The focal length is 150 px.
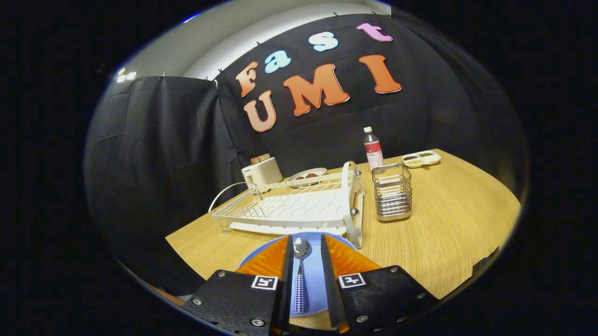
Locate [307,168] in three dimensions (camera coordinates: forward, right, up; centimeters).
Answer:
(97.2, 2.6, 4.3)

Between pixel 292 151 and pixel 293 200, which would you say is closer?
pixel 293 200

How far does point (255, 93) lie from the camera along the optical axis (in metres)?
0.909

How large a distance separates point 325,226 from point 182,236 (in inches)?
23.94

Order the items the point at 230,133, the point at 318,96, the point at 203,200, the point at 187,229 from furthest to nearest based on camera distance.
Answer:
the point at 230,133 > the point at 203,200 > the point at 318,96 > the point at 187,229

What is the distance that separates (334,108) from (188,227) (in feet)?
3.328

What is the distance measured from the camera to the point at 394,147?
703 millimetres

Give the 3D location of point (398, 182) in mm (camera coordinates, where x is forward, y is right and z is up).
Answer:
(210, 151, -15)

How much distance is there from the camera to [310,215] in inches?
14.32

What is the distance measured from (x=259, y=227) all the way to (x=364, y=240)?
261 mm

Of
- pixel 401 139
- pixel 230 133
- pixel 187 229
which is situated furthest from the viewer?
pixel 230 133

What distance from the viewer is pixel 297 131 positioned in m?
0.907

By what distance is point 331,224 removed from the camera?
0.198 metres

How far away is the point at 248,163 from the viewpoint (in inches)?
45.10

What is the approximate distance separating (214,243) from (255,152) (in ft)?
2.842

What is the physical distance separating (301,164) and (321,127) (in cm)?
30.4

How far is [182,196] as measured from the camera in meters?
0.777

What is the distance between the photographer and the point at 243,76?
2.897 ft

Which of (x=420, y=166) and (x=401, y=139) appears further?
(x=401, y=139)

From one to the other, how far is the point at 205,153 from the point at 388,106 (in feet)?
4.037

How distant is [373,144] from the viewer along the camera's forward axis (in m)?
0.479

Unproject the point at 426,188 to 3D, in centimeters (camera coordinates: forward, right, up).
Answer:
(29.2, 30.8, -4.2)

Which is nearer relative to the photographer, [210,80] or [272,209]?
[272,209]
